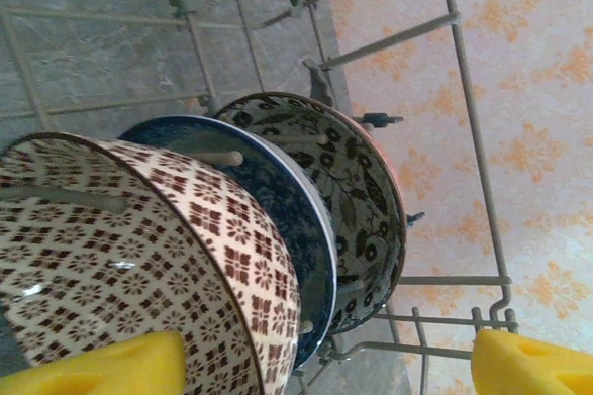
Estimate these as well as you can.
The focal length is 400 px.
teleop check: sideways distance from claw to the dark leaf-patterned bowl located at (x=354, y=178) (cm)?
Probably 1.1 centimeters to the right.
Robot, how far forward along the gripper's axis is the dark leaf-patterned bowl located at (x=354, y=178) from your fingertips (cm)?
Approximately 8.4 centimeters.
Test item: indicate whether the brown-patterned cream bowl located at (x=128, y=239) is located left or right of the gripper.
The answer is left.
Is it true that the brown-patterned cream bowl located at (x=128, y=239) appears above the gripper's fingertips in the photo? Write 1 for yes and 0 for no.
1.
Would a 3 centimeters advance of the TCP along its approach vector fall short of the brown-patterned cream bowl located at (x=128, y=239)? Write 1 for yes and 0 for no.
1
